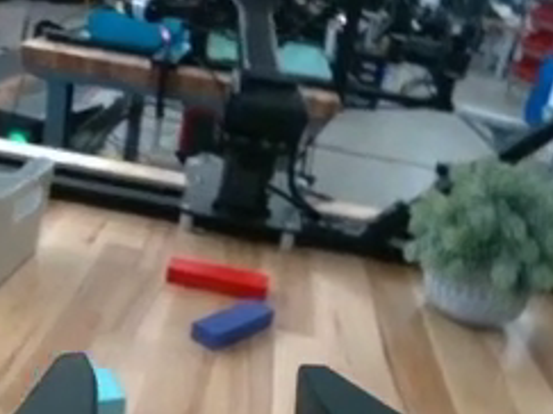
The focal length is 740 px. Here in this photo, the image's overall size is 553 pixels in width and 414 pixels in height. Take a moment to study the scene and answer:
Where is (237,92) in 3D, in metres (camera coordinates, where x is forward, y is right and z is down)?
(0.759, -0.041, -0.115)

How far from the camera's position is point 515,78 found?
428.6 cm

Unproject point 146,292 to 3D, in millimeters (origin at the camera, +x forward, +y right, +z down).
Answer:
(616, -111, 73)

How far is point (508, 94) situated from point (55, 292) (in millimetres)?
3837

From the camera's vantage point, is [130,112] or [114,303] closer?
[114,303]

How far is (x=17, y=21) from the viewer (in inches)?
183.45

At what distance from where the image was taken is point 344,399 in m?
0.092

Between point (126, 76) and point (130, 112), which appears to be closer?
point (126, 76)

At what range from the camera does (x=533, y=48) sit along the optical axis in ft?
13.956

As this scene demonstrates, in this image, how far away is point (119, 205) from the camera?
0.792 metres

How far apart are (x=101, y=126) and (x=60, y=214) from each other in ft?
5.402

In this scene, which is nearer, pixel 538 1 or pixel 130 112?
pixel 130 112

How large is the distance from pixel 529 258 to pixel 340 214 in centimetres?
25.3

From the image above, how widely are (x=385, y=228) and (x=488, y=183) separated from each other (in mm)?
171

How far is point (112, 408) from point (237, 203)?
408mm

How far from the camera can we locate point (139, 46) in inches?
72.12

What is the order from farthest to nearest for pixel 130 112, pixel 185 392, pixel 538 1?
pixel 538 1
pixel 130 112
pixel 185 392

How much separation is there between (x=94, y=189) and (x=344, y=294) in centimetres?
30.0

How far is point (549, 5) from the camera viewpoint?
422.2cm

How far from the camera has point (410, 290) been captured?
740mm

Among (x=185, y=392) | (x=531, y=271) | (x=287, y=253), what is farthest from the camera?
(x=287, y=253)

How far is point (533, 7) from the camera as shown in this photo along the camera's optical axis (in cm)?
423.3

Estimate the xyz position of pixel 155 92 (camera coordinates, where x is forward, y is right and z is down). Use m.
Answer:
(1.789, -0.295, -0.275)
